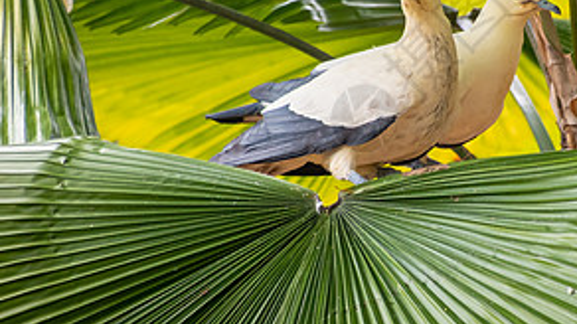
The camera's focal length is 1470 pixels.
> Say which is more distant from the camera: the white bird located at column 356, row 103 or the palm leaf stem located at column 190, row 2.
The palm leaf stem is the more distant one.
> Guess how far the spot at pixel column 520, row 178 is from the lens. Use feet.
Roughly 4.8 ft from the viewpoint.
> is the spot at pixel column 548, row 186 further away than 2 ft from cam
Answer yes or no.
Yes.
> How far back from the lens is the spot at pixel column 115, row 192 in feet?
It's about 4.8 ft away.
> Could you work out the distance between the white bird located at column 356, row 103 and the palm leaf stem located at column 190, row 2 in feet?
Best guess: 1.7 ft.
